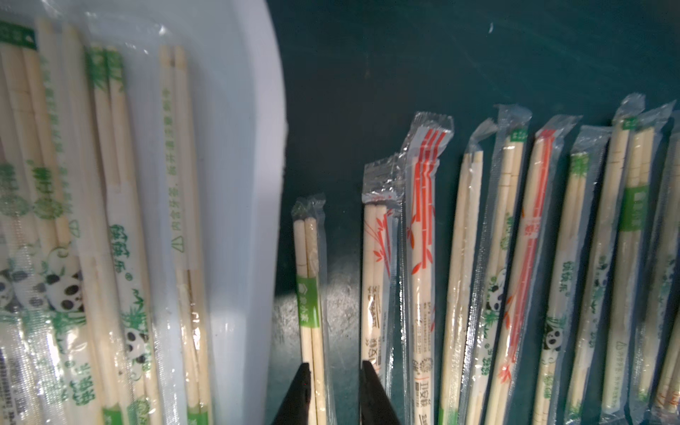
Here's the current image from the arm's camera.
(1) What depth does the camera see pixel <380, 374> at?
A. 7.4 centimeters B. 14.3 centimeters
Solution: B
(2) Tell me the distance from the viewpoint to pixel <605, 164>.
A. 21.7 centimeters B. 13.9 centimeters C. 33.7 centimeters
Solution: B
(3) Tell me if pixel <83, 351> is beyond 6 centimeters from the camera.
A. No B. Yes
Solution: B
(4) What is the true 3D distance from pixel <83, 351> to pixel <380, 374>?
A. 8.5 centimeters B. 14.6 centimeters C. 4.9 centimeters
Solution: B
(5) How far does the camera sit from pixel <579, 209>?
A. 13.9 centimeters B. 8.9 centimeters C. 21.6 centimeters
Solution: A
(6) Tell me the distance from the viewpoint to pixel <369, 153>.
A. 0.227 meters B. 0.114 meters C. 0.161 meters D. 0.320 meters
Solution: B
